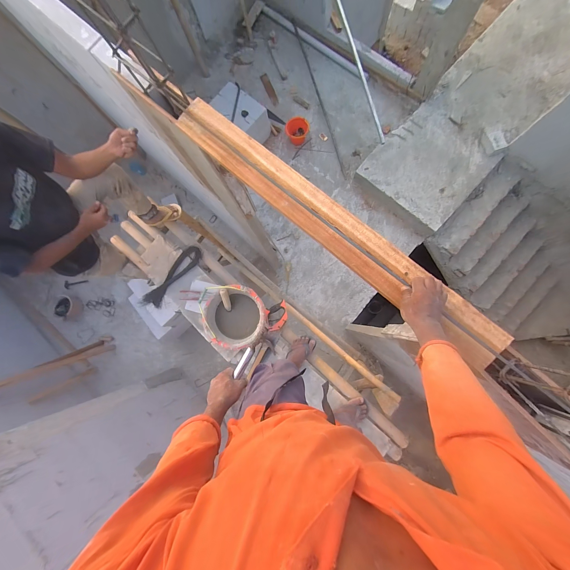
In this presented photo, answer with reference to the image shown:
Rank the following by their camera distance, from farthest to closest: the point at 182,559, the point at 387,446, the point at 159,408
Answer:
1. the point at 159,408
2. the point at 387,446
3. the point at 182,559

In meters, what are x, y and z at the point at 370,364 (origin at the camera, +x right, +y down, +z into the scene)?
(0.911, 0.840, 2.601)

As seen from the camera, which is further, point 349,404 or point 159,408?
point 159,408

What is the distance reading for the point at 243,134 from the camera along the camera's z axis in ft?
2.295

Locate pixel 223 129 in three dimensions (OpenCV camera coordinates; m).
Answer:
(-0.177, -0.450, 0.708)

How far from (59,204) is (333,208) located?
3.581 ft

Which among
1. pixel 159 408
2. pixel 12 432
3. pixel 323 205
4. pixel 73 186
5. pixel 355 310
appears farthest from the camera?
pixel 355 310

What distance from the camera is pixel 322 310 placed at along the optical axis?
105.70 inches

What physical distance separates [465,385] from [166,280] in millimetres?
1384

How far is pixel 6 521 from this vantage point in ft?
3.329

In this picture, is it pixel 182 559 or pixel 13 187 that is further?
pixel 13 187

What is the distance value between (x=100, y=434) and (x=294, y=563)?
2075 millimetres

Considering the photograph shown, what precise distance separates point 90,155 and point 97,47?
1.200ft

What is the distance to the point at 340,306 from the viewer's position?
8.748ft

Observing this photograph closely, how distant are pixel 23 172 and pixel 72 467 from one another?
4.941 ft

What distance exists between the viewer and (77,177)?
3.238ft

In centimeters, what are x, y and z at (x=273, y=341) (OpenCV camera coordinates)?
(-5.9, 29.3, 126.3)

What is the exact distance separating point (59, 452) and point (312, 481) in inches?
74.62

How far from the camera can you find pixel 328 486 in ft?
0.668

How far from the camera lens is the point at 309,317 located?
1.840 meters

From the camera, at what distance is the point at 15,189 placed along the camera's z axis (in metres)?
0.845

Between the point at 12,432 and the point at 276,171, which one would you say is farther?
the point at 12,432

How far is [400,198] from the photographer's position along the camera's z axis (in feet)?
8.469
